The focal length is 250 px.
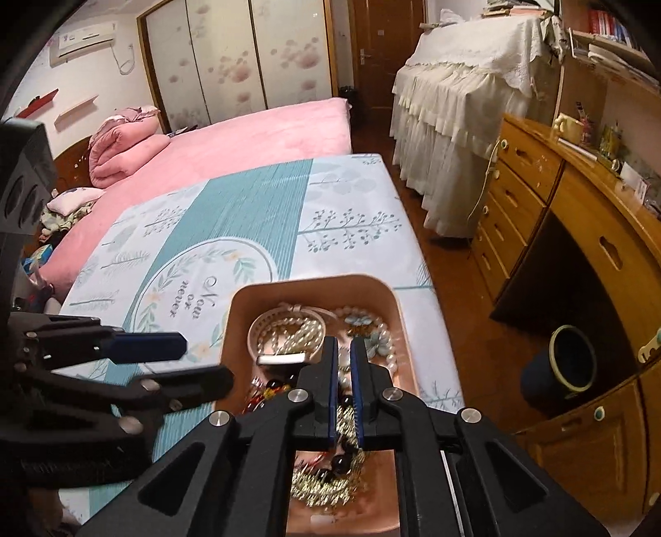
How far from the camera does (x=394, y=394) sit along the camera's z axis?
0.260ft

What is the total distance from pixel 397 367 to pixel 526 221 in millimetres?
769

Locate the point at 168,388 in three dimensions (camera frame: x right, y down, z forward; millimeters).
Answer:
(-69, 42, 79)

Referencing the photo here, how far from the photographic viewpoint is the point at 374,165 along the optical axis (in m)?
0.430

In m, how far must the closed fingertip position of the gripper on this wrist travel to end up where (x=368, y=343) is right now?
0.078

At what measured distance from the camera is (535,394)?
0.649m

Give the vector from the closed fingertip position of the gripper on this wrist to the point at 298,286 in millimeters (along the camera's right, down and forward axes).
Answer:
(-35, -35, 75)

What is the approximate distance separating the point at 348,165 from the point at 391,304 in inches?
13.33

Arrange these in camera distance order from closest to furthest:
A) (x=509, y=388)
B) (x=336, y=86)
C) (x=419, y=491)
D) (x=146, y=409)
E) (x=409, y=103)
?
(x=419, y=491) < (x=146, y=409) < (x=509, y=388) < (x=409, y=103) < (x=336, y=86)

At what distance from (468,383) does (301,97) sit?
2808mm

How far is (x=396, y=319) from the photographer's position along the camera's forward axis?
0.184 m

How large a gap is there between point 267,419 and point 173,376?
0.051 metres

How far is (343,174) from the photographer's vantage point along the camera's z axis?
412 millimetres

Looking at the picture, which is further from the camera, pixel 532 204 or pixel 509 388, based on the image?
pixel 509 388

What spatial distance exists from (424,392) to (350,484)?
0.301ft

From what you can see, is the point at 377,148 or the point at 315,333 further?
the point at 377,148

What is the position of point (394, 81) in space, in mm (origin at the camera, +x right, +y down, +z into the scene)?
(673, -2547, 2364)

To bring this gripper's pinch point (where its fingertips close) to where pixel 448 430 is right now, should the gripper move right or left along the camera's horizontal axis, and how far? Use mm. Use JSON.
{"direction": "right", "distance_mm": 32}

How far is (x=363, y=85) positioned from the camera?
2.431 metres

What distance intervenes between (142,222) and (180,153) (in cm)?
119.8

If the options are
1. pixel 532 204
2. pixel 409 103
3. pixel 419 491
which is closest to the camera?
pixel 419 491

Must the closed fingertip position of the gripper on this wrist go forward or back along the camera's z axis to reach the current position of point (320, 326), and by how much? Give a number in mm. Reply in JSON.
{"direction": "forward", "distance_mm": 68}

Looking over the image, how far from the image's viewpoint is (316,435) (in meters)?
0.067

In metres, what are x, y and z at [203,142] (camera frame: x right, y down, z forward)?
(-0.868, -0.901, 1.248)

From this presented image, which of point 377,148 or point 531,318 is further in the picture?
point 377,148

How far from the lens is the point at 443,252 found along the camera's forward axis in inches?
47.39

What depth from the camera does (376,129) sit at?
2.504 metres
